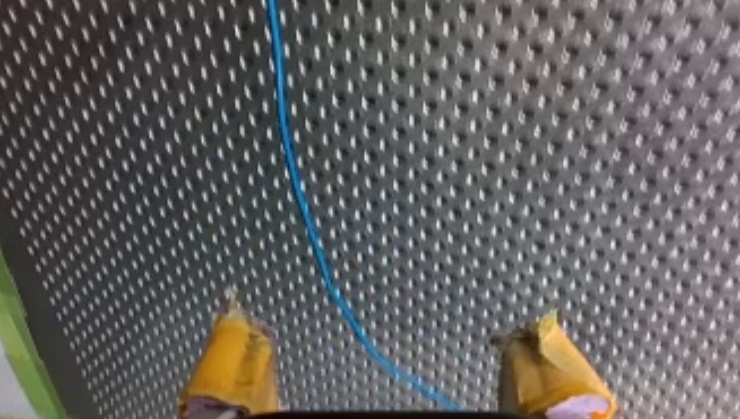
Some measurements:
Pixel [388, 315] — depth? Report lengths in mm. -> 556 mm
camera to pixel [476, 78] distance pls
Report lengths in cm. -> 41.7 cm
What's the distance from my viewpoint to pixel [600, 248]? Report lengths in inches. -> 18.5 in
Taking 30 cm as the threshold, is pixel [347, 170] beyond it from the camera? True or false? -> True
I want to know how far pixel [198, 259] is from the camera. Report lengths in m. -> 0.566 m
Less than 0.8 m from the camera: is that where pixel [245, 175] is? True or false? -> True
